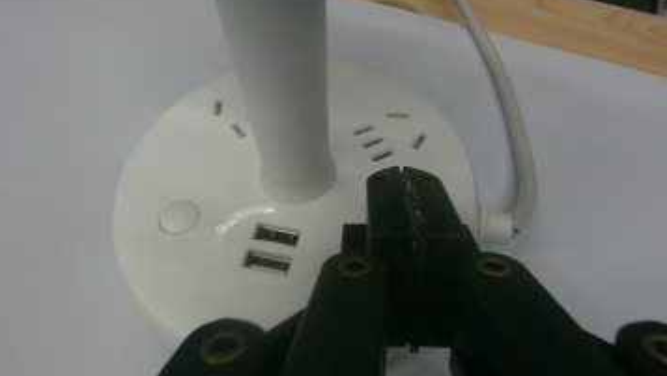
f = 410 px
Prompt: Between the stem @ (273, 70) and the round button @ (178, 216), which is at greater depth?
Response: the round button

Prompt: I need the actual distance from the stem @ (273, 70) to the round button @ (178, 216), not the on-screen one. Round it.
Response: ~0.06 m

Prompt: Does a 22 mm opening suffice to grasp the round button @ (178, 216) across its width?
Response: yes

